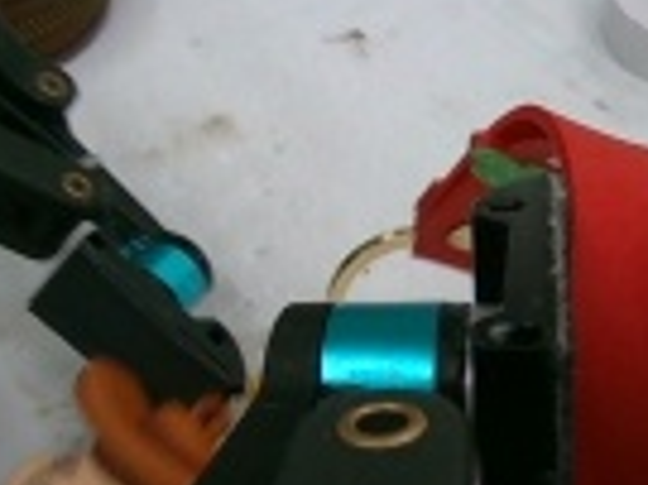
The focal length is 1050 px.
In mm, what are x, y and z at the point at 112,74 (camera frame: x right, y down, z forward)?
(-54, -44, 303)

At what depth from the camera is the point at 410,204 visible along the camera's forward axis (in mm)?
251

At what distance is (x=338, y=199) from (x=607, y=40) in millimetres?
94

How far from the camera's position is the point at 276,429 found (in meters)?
0.09

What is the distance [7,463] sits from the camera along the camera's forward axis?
21.1 cm

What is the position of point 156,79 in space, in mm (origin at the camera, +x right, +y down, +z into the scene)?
(-42, -43, 300)

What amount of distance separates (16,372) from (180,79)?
10.2 cm

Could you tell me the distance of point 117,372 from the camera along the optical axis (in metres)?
0.20

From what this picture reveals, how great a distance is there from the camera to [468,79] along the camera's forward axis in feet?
0.93

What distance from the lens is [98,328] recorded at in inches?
7.79

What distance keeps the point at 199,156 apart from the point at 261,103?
0.03 meters

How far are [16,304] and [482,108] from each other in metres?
0.12

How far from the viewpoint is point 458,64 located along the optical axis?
29.0 cm

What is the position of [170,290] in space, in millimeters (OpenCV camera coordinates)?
(-27, 9, 204)

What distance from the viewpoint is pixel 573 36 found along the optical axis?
294mm

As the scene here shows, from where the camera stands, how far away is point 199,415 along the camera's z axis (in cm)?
19.4
